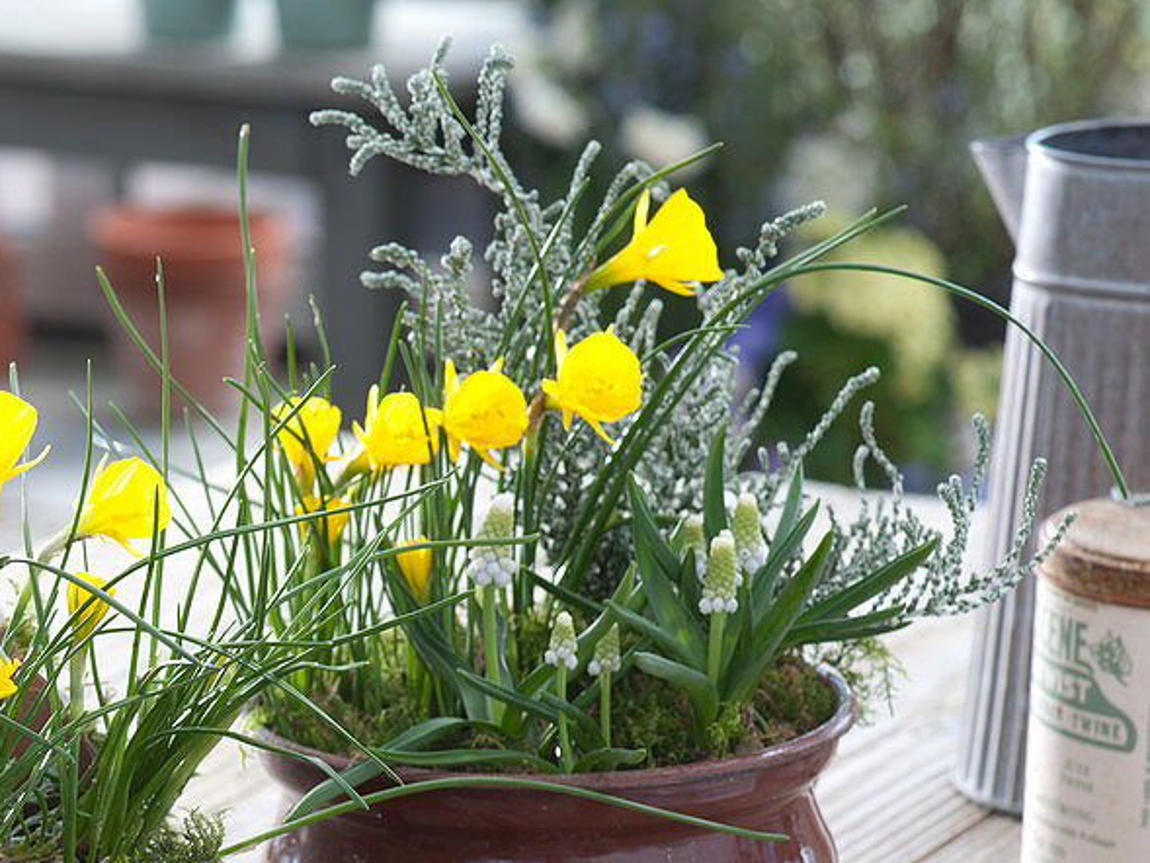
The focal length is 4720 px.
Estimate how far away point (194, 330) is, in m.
5.543
